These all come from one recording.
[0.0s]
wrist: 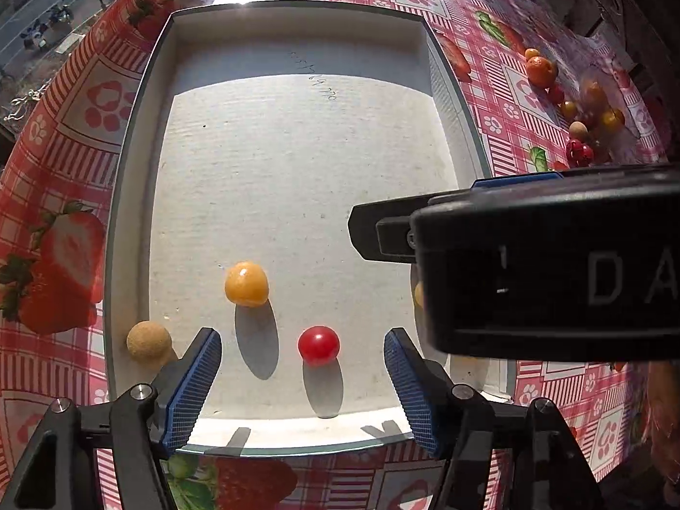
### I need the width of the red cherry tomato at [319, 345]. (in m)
0.020 metres

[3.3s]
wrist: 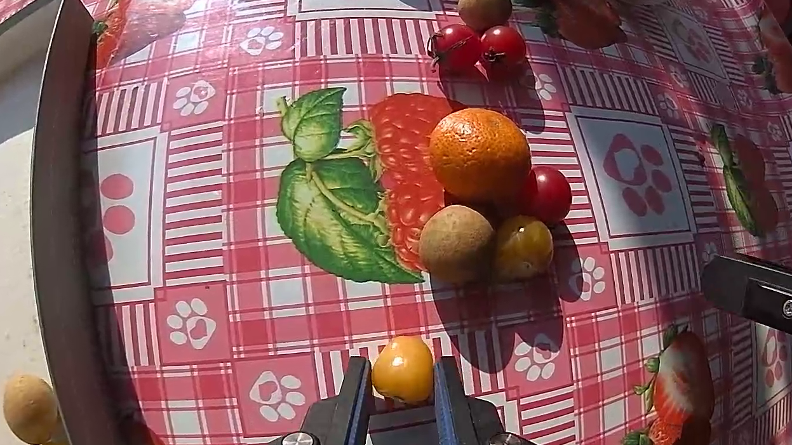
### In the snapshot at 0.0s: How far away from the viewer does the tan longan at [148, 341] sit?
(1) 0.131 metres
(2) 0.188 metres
(1) 0.131 metres

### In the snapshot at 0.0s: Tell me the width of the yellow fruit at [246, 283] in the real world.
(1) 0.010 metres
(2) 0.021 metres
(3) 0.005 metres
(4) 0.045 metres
(2) 0.021 metres

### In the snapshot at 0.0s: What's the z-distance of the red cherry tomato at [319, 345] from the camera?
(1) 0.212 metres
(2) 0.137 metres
(2) 0.137 metres

